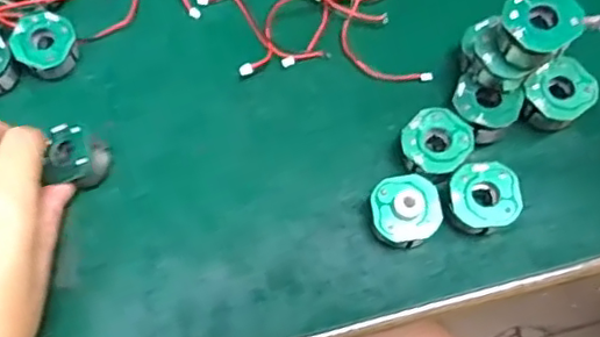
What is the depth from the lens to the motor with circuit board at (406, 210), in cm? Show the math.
Opposite edges: (369, 210), (443, 210)
True size across the view ≈ 3.4 cm
Size in the image = 443 - 369 = 74 px
Focal length ≈ 660 px
Depth = focal length * true size / size in the image = 660 * 3.4 / 74 = 30.3 cm
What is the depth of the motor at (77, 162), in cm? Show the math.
Opposite edges: (44, 159), (112, 158)
True size across the view ≈ 3.4 cm
Size in the image = sqrt((112 - 44)^2 + (159 - 158)^2) = 68 px
Depth = focal length * true size / size in the image = 660 * 3.4 / 68 = 33.0 cm
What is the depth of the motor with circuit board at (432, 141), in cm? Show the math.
Opposite edges: (399, 141), (475, 141)
True size across the view ≈ 3.7 cm
Size in the image = 475 - 399 = 76 px
Depth = focal length * true size / size in the image = 660 * 3.7 / 76 = 32.1 cm
